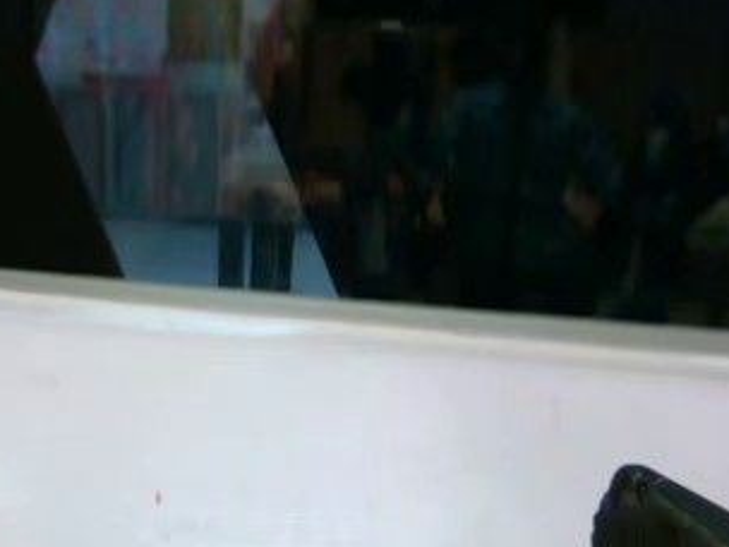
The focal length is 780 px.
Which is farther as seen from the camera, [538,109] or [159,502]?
[159,502]

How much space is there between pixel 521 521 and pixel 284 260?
1.044 feet

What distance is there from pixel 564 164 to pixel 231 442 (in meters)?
0.390

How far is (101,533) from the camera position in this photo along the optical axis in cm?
77.6

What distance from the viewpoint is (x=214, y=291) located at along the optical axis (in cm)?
73.2

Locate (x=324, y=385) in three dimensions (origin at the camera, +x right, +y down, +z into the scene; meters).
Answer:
(-0.040, 0.101, 0.724)

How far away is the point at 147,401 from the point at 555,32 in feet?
1.603

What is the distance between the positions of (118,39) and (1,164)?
0.562 ft

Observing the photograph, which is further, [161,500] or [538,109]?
[161,500]

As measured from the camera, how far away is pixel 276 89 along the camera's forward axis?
2.216 ft

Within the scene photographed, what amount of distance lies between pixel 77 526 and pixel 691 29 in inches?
28.40

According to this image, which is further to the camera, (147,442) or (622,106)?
(147,442)

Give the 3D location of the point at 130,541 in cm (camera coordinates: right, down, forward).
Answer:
(-23.9, 27.3, 77.6)

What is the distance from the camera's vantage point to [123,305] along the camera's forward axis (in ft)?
2.353

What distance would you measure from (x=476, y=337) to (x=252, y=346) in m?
0.197

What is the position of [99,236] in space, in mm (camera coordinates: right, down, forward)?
(-255, -35, 719)

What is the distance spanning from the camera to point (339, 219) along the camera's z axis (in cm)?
71.1

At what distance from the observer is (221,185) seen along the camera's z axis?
2.305 feet

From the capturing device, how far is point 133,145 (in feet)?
2.270

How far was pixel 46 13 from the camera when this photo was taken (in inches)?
25.75

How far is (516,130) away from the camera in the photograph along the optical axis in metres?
0.687
